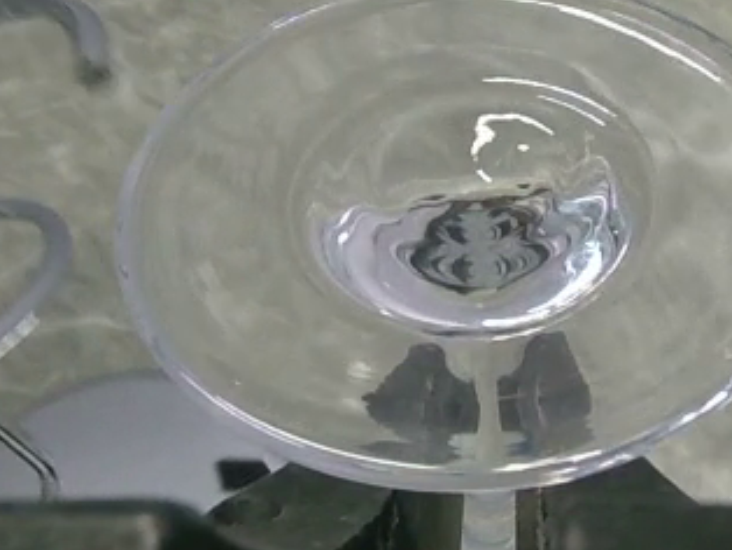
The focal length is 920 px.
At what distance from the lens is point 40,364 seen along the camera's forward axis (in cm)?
39.9

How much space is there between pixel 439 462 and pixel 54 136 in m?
0.433

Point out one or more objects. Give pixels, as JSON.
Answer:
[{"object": "glass", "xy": [467, 224]}]

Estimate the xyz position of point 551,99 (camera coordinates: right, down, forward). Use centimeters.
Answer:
(2.2, -2.1, 10.5)

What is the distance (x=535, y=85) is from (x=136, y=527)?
8.1 centimetres

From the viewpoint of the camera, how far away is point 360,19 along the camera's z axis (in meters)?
0.113

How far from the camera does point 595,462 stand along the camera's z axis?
3.43 inches

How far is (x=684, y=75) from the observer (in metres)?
0.099

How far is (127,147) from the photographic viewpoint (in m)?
0.465

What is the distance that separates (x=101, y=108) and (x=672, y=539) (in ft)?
1.595

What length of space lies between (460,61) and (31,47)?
47.4 cm

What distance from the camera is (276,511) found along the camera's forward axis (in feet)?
0.253

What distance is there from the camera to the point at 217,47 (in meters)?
0.496

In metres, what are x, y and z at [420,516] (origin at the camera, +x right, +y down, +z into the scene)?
(0.005, 0.020, 0.077)

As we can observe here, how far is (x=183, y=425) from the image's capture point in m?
0.366
